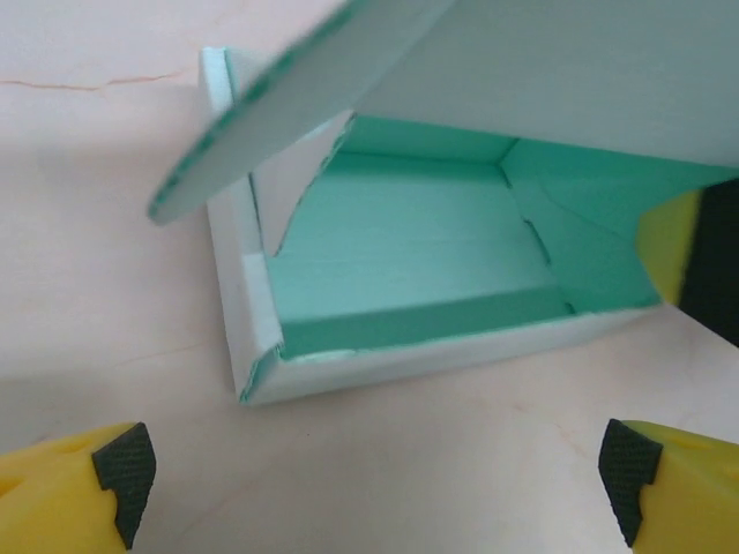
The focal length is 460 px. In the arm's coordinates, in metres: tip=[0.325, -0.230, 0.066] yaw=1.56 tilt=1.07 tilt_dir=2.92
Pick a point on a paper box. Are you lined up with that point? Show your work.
Paper box: pixel (445, 167)
Spot straight below the gripper: (317, 483)
Gap right in the image ~ 0.050 m
Gap up in the image ~ 0.139 m
Image right, in the arm's axes = (cos(yaw), sin(yaw)) = (cos(1.56), sin(1.56)) = (0.011, 1.000)
Image up, in the arm's axes = (-sin(yaw), cos(yaw)) = (-1.000, 0.011)
Move = gap right * image right + gap up * image up = 0.050 * (0.011, 1.000) + 0.139 * (-1.000, 0.011) = (-0.138, 0.052) m
Target = tip + move = (0.325, -0.230) + (-0.138, 0.052) = (0.187, -0.178) m
Distance to move = sqrt((-0.138)**2 + 0.052**2) = 0.147 m
Lined up (within 0.02 m)? 0.147 >= 0.02, so no
